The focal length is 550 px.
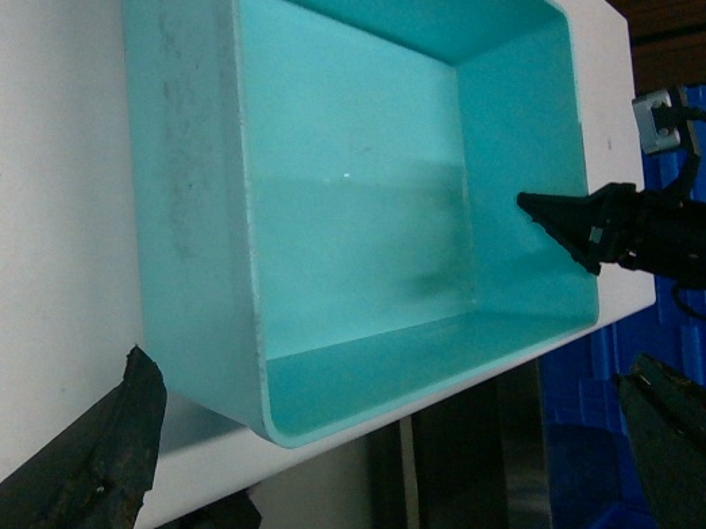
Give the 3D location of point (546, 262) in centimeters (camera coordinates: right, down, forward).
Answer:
(15.1, -0.2, 42.9)

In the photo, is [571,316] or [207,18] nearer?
[207,18]

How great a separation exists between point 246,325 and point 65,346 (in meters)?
0.10

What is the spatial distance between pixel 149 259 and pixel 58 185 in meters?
0.05

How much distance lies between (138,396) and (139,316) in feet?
0.57

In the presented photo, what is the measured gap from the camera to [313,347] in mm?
326

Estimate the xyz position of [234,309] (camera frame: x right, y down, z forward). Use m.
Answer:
(-0.041, 0.016, 0.189)

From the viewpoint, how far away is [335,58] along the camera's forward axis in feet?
1.17

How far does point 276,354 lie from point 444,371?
0.313 feet

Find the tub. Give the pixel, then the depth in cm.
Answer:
[350,165], 36.1 cm

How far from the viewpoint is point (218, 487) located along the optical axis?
0.27 metres

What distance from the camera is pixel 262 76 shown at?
1.016 feet

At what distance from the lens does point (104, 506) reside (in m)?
0.08

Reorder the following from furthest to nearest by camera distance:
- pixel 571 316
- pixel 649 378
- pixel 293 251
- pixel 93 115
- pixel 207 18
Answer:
pixel 571 316, pixel 293 251, pixel 93 115, pixel 207 18, pixel 649 378

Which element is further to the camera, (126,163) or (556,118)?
(556,118)

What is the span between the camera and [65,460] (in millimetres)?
75

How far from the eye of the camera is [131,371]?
0.09 m

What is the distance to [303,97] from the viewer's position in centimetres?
33.3
